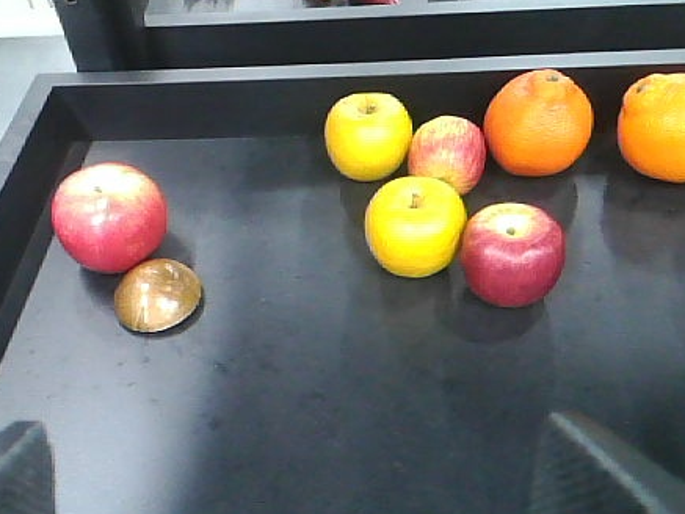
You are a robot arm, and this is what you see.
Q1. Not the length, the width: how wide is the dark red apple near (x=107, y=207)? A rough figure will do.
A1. Probably around 9 centimetres.

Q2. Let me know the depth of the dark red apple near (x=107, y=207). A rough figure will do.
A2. That's 62 centimetres.

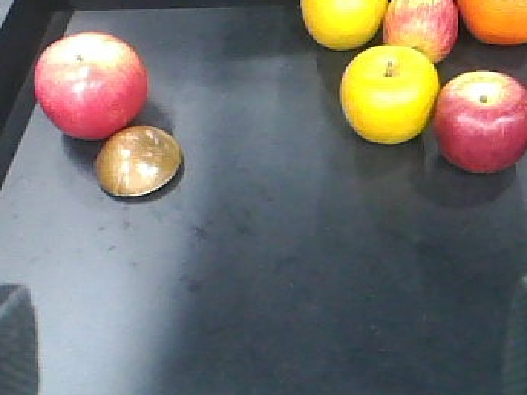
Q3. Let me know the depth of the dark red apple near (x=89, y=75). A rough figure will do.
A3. That's 62 centimetres.

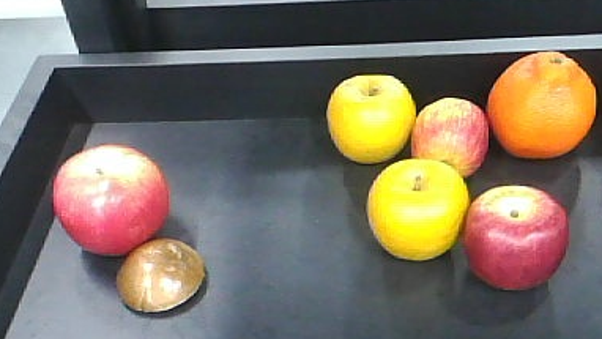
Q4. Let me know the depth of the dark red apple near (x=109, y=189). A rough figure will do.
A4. That's 62 centimetres.

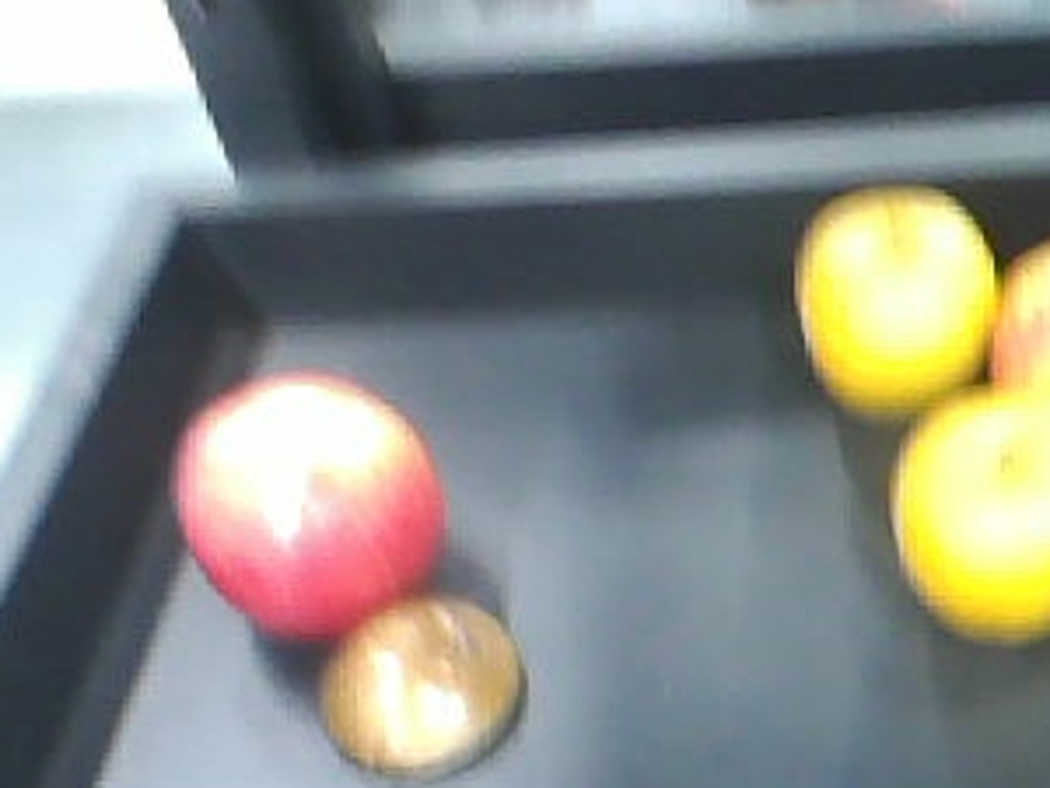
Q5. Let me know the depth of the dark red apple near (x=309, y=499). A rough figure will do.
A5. That's 61 centimetres.

